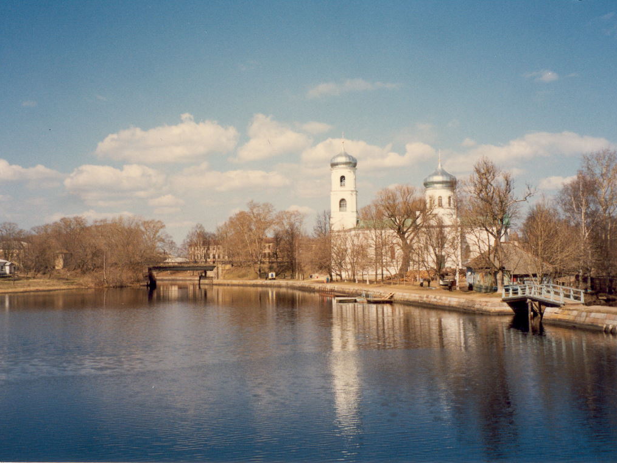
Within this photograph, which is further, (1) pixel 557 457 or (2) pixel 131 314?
(2) pixel 131 314

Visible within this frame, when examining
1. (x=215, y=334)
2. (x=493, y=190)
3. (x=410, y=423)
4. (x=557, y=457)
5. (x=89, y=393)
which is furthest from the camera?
(x=493, y=190)

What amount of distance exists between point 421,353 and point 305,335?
24.5 ft

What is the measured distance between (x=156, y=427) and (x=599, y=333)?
803 inches

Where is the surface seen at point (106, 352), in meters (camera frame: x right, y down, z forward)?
(-8.57, 5.15, 24.51)

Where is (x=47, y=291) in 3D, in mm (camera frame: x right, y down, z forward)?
(-30352, 6997, 67338)

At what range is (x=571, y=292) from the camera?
3041 centimetres

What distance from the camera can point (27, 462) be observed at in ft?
39.4

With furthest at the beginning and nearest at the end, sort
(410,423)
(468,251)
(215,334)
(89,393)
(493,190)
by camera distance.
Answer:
(468,251), (493,190), (215,334), (89,393), (410,423)

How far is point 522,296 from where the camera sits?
104 ft

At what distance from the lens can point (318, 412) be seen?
48.2ft

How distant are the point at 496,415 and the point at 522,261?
2749cm

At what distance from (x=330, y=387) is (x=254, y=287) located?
58.5 m

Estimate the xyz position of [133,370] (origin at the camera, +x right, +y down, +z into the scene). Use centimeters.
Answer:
(-621, 493, 2045)

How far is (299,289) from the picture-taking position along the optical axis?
219 feet

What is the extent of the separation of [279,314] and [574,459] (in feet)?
94.2

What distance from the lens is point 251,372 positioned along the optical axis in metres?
19.6

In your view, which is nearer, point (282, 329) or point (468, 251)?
point (282, 329)

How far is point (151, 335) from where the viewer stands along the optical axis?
29.4 metres

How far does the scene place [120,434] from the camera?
43.9 ft

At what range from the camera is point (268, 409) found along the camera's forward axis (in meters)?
15.0

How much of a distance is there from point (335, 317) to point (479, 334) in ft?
37.7

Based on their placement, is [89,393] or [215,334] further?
[215,334]
